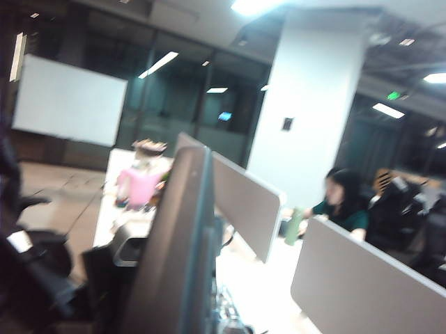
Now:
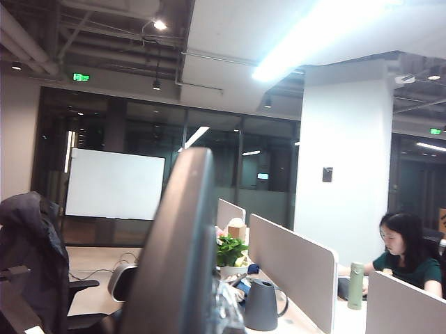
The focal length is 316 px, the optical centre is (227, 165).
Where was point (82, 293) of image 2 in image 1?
[32, 209]
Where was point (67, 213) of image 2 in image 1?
[13, 127]
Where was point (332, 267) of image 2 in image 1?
[276, 210]
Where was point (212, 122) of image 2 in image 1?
[182, 51]
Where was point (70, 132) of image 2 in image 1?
[21, 35]
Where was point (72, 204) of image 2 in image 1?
[21, 116]
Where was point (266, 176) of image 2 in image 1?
[228, 116]
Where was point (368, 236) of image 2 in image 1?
[313, 185]
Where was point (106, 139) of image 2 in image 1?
[62, 50]
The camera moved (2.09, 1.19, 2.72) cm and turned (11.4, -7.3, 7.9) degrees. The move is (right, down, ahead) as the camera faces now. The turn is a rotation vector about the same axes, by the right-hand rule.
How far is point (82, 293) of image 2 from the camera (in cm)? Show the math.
In image 1: (32, 209)
Lens distortion: small
Without the rotation = (32, 209) rotated by (-11.4, 7.3, -7.9) degrees = (87, 294)
Disparity in x = 87 − 82 = 5 px, too small to triangulate
Depth by eye ≈ 319.5 cm
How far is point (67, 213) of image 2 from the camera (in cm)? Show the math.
In image 1: (13, 127)
Lens distortion: small
Without the rotation = (13, 127) rotated by (-11.4, 7.3, -7.9) degrees = (68, 216)
Disparity in y = 216 − 213 = 3 px, too small to triangulate
Depth by eye ≈ 376.6 cm
